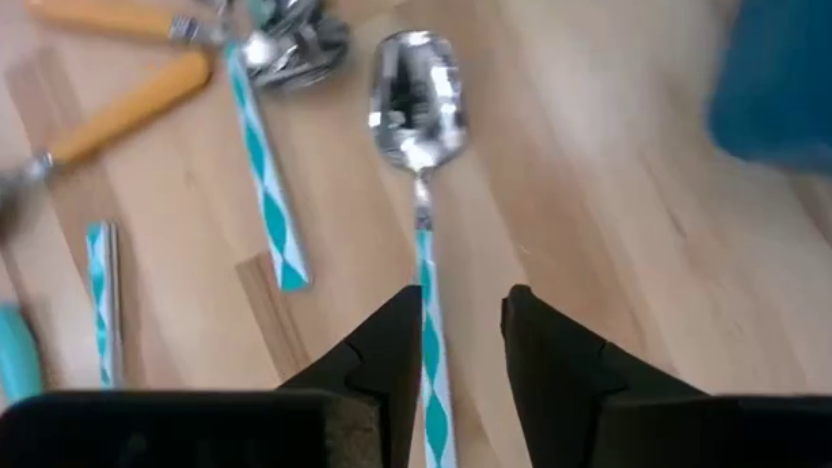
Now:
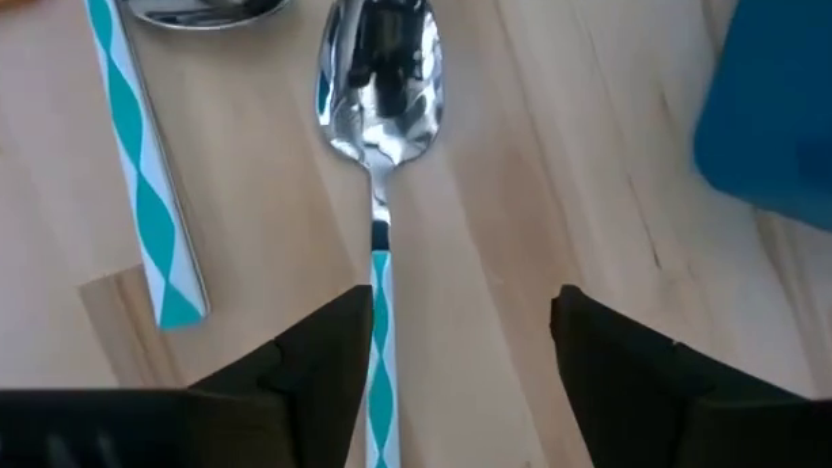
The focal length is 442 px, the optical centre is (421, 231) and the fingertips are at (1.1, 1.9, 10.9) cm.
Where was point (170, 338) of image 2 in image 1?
[288, 298]
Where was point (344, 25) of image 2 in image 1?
[381, 69]
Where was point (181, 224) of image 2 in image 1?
[290, 219]
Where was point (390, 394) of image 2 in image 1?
[437, 339]
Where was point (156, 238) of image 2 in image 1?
[276, 230]
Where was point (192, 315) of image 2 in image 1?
[300, 281]
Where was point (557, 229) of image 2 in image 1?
[576, 205]
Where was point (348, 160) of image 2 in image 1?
[397, 165]
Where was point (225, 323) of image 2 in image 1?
[324, 286]
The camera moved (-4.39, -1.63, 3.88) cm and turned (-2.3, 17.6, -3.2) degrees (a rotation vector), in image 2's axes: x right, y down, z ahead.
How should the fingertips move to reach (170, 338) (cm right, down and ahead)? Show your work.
In image 1: (288, 298)
Lens distortion: small
Without the rotation = (288, 298) rotated by (2.3, -17.6, 3.2) degrees = (116, 276)
Parallax in y = 276 − 338 = -62 px
Pixels from centre = 276 − 231 = 45 px
Depth = (focal length × move down − pixels from centre × move ahead) ÷ parallax = (442 × (-1.63) − 45 × 3.88) ÷ (-62) = (-720.46 − 174.6) ÷ (-62) = -895.06 ÷ (-62) = 14.4 cm
Right of the camera = (x − centre x) × depth ÷ focal length = (170 − 421) × 14.4 ÷ 442 = -8.2 cm
Down from the camera = (y − centre y) × depth ÷ focal length = (338 − 231) × 14.4 ÷ 442 = 3.5 cm
From the fingertips = (right, down, depth) − fingertips = (-8.2, 3.5, 14.4) − (1.1, 1.9, 10.9) = (-9.3, 1.6, 3.5) cm
Between the fingers? no
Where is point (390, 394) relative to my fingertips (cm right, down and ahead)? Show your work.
In image 1: (437, 339)
Lens distortion: small
Without the rotation = (437, 339) rotated by (2.3, -17.6, 3.2) degrees = (293, 321)
Parallax in x = 293 − 390 = -97 px
Pixels from centre = 293 − 421 = -128 px
Depth = (focal length × move right − pixels from centre × move ahead) ÷ parallax = (442 × (-4.39) − (-128) × 3.88) ÷ (-97) = (-1940.38 − (-496.64)) ÷ (-97) = -1443.74 ÷ (-97) = 14.9 cm
Right of the camera = (x − centre x) × depth ÷ focal length = (390 − 421) × 14.9 ÷ 442 = -1.0 cm
Down from the camera = (y − centre y) × depth ÷ focal length = (394 − 231) × 14.9 ÷ 442 = 5.5 cm
From the fingertips = (right, down, depth) − fingertips = (-1.0, 5.5, 14.9) − (1.1, 1.9, 10.9) = (-2.1, 3.6, 4.0) cm
Between the fingers? no
